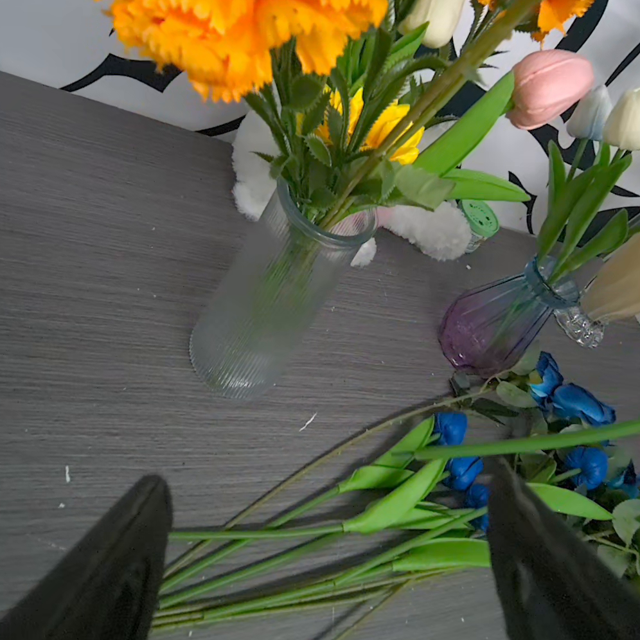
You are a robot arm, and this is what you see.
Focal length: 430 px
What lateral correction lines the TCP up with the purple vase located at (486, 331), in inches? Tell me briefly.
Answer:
Something like 7.0 in to the right.
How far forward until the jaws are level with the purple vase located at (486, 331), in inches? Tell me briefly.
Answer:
The purple vase located at (486, 331): 12.4 in.
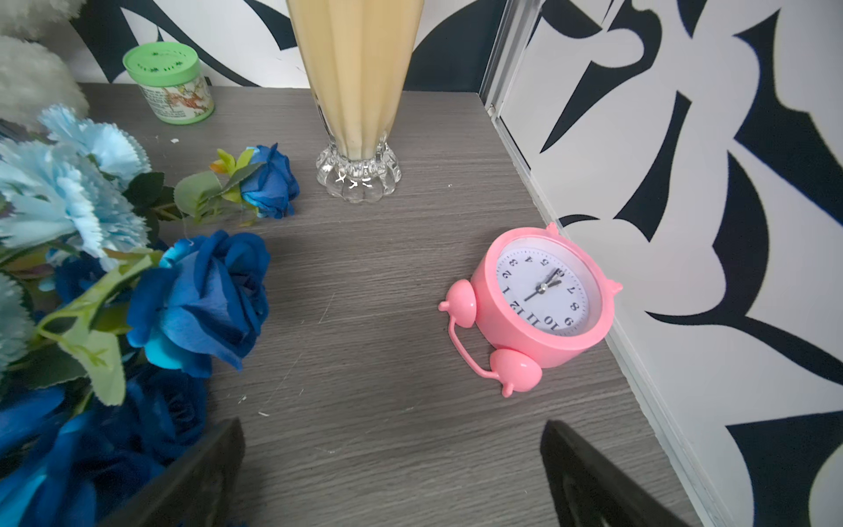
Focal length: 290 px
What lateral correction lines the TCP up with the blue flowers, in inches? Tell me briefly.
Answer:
Something like 4.1 in to the left.
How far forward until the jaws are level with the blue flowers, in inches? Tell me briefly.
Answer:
The blue flowers: 2.4 in.
